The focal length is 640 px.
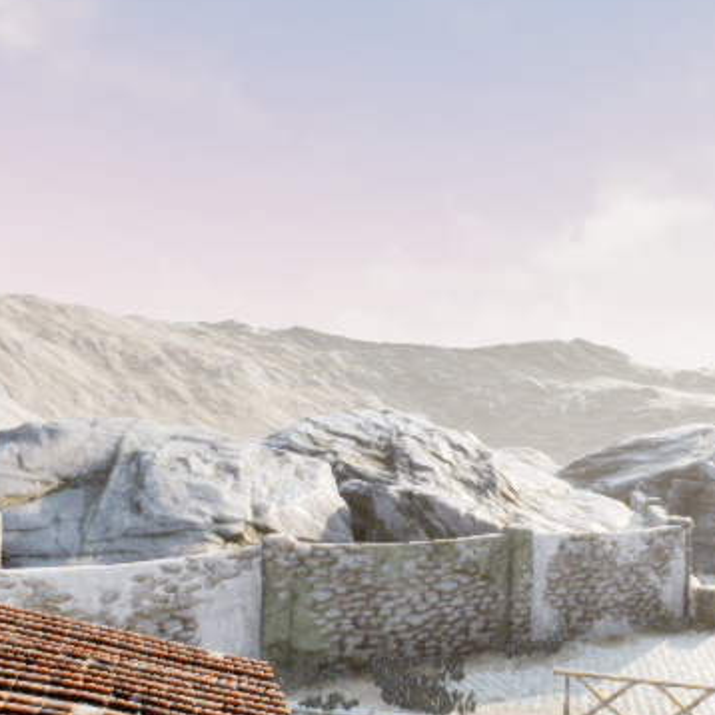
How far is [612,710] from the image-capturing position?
10787 millimetres

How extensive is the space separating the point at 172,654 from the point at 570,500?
1013 inches

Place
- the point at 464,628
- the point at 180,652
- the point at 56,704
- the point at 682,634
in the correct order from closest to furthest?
the point at 56,704, the point at 180,652, the point at 464,628, the point at 682,634

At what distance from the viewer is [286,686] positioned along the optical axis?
13.7 meters

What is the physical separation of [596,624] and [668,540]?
3466 millimetres

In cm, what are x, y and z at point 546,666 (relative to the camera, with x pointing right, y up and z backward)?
(468, -770, -1459)

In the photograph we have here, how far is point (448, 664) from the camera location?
14.6 meters

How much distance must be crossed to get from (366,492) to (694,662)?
10.4 m

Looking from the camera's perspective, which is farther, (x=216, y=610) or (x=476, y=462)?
(x=476, y=462)

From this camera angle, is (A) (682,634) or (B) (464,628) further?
(A) (682,634)

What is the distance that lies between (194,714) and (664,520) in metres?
18.7

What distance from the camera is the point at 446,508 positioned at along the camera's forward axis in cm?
1876

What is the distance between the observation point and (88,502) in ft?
54.7

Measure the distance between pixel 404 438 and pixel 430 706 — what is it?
14525 mm

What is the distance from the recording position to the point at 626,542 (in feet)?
56.4

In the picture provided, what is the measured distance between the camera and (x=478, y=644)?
51.2 ft

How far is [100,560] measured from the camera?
47.2ft

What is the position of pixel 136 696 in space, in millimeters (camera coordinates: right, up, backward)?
(-1727, -2750, -5210)

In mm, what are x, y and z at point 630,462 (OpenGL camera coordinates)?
(15962, -6271, -34810)

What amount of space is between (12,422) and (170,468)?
3258 centimetres

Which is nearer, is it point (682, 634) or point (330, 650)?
point (330, 650)

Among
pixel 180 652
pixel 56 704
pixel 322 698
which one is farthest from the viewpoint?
pixel 322 698

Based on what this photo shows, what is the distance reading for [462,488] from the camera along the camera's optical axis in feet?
78.3
